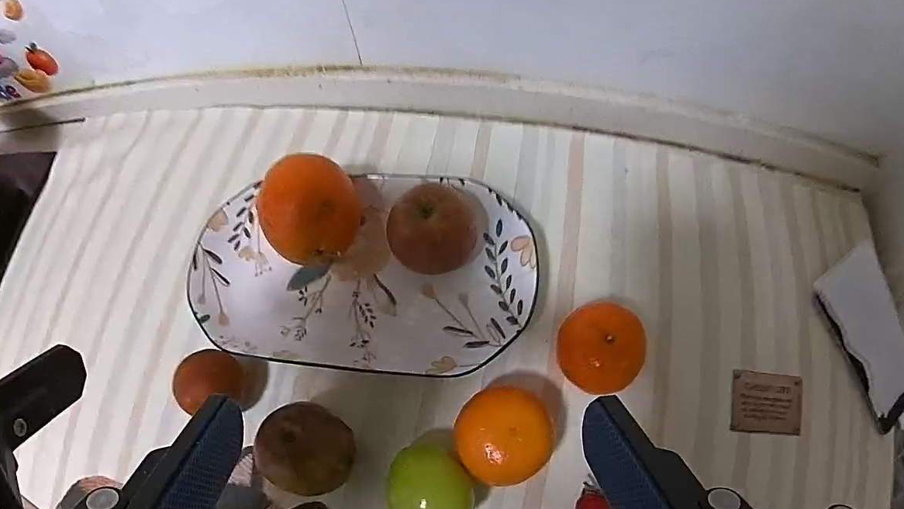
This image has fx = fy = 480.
Considering only the image's vertical axis, the way the floral plate at (377, 316) lies from the green apple at (429, 483) is up.
In this shot, the vertical image direction of the floral plate at (377, 316) with respect to the orange at (502, 431) is up.
